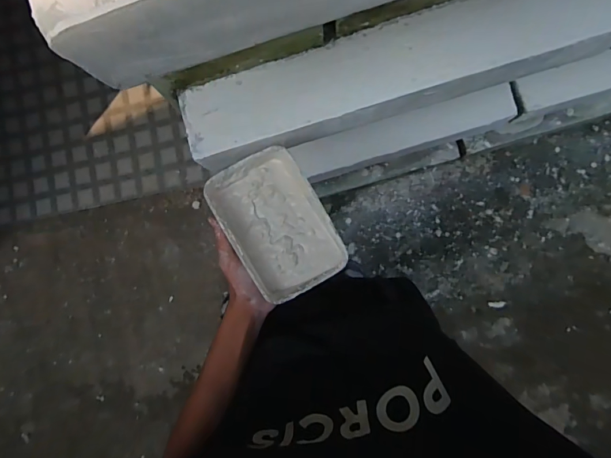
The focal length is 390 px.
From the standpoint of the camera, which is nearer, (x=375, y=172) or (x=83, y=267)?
(x=375, y=172)

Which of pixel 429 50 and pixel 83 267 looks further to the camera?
pixel 83 267

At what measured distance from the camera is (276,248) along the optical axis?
1.594 ft

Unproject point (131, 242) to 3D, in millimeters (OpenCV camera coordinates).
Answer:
(-742, 59, 1624)

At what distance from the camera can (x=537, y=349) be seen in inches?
58.67

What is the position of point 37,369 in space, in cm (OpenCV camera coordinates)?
(-106.9, 56.1, 149.6)

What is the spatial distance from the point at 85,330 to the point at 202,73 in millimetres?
1482

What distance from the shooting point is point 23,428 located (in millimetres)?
1492

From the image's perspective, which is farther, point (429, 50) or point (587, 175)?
point (587, 175)

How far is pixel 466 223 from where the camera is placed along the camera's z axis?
5.089 feet

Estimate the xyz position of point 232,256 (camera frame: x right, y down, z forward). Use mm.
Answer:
(-89, 33, 468)

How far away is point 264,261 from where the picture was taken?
0.488 meters

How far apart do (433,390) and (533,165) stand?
1443mm

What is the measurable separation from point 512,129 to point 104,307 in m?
1.575

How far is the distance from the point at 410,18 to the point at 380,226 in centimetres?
110.0

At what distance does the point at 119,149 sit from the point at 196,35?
1.634 metres

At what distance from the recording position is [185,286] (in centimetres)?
159.4

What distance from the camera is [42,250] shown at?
5.260 ft

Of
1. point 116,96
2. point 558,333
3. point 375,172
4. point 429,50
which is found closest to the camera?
point 429,50

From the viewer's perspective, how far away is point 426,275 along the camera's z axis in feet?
5.068

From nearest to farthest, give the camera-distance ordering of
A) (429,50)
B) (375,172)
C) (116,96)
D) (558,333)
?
(429,50) < (375,172) < (558,333) < (116,96)

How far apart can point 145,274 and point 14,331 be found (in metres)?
0.576

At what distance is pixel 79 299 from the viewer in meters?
1.566
